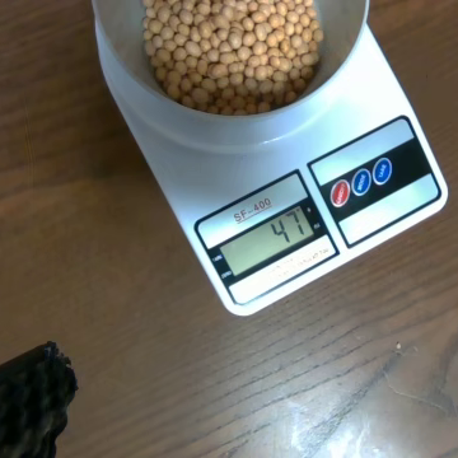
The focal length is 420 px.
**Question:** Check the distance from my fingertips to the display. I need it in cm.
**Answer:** 15 centimeters

